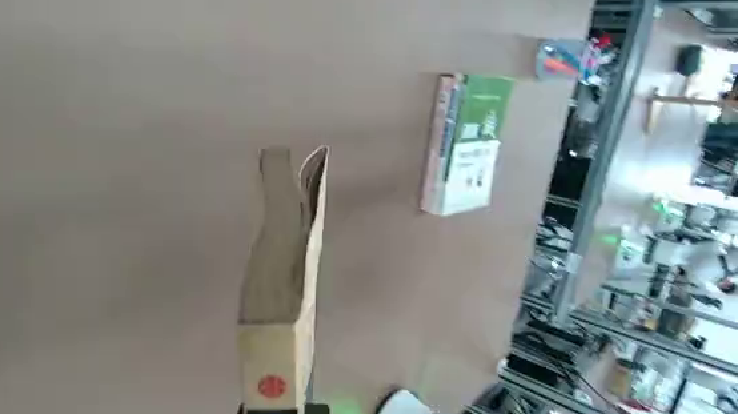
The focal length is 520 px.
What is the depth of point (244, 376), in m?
0.102
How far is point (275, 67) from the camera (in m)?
0.582
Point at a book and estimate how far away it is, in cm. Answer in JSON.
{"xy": [469, 108], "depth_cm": 86.1}
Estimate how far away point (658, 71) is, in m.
2.011
